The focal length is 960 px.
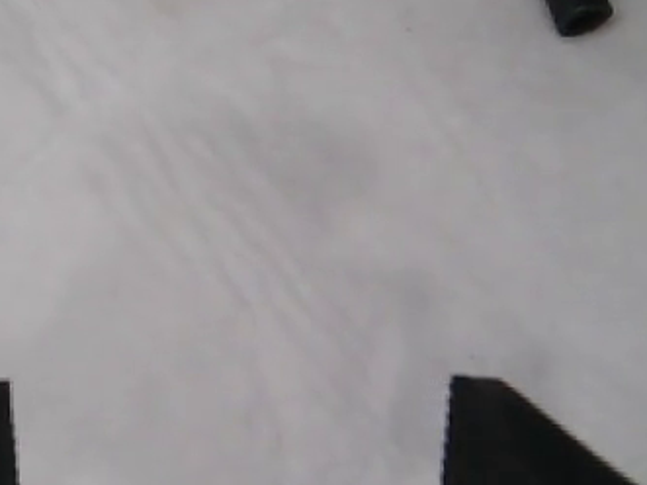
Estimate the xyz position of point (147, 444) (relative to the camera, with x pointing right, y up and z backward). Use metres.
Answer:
(-0.052, -0.059, -0.283)

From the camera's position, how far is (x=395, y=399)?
0.29 metres

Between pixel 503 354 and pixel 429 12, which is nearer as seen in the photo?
pixel 503 354

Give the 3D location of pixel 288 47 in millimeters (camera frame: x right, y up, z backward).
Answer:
(-12, 67, -330)

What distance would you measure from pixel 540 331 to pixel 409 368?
0.130ft

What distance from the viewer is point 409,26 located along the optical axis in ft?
1.09

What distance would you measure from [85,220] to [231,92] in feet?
0.22

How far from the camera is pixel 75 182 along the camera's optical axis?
31.4 cm

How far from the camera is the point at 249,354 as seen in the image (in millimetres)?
292

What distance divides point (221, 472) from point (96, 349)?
0.05 meters

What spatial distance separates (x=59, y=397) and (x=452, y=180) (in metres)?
0.14

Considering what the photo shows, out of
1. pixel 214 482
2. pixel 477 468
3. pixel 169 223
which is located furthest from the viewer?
pixel 169 223

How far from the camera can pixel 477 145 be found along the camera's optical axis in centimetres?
31.5

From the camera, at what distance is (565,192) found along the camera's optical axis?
0.31 m

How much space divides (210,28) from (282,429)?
0.14 m

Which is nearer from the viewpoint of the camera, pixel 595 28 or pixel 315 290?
pixel 315 290

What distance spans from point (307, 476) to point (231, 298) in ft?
0.19

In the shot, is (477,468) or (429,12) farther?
(429,12)

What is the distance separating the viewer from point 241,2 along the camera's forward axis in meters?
0.34

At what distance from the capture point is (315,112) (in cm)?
32.1

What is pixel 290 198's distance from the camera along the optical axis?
0.31 meters

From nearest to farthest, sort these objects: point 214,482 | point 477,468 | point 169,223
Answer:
point 477,468
point 214,482
point 169,223

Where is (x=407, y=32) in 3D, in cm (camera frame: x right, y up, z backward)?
(2.8, 7.2, -33.1)
